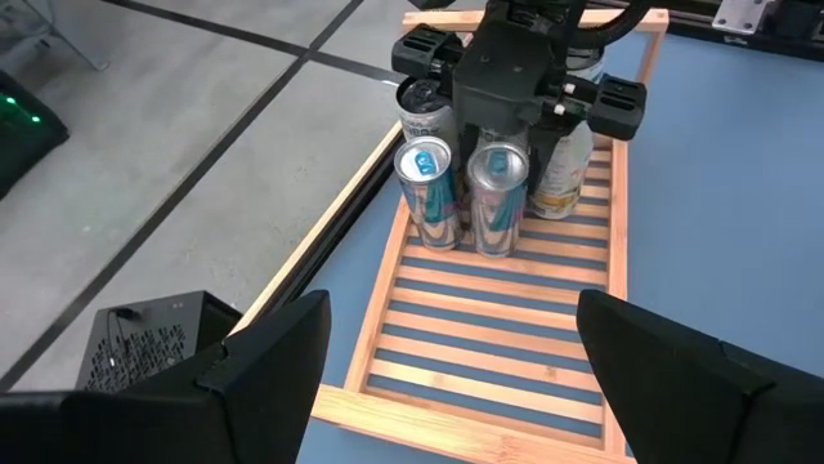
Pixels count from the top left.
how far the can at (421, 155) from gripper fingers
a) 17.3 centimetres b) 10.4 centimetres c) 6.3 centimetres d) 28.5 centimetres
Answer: d)
